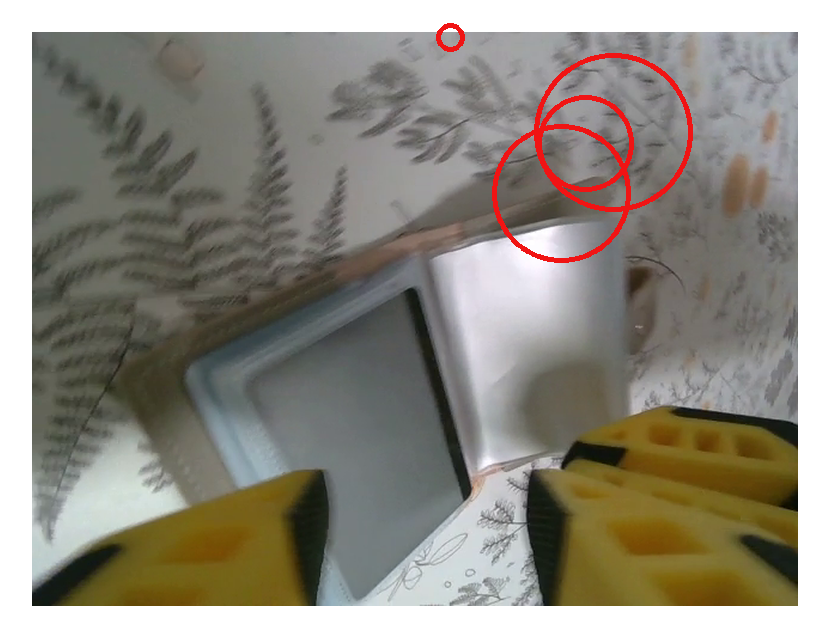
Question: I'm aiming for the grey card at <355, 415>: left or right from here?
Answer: left

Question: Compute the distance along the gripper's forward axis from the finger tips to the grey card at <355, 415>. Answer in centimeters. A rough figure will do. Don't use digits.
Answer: four centimetres

